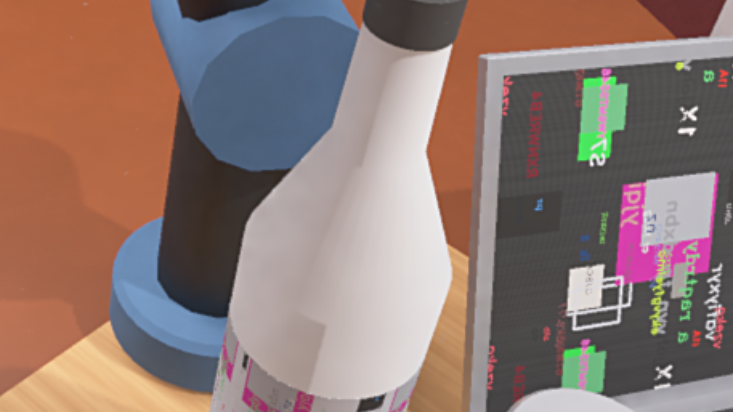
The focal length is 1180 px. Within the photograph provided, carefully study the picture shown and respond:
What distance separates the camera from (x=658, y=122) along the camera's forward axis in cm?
59.8

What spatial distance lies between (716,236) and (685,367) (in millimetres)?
73

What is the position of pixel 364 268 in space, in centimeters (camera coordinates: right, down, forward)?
(-0.1, 2.1, 39.5)

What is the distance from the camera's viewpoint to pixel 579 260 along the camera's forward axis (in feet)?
1.97

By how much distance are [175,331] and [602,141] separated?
228 millimetres

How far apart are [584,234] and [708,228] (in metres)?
0.07

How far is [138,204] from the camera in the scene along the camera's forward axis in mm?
701

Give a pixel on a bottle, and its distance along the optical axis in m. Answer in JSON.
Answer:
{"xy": [336, 290], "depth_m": 0.397}

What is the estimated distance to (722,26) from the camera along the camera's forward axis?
89.33 inches

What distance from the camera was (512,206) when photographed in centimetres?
57.4

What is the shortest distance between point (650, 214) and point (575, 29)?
380 mm

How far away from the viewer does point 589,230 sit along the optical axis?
0.60m

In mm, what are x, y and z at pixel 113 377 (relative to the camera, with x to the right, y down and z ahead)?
(-129, 88, 598)

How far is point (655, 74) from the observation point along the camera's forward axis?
58.8cm

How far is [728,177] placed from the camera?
627mm
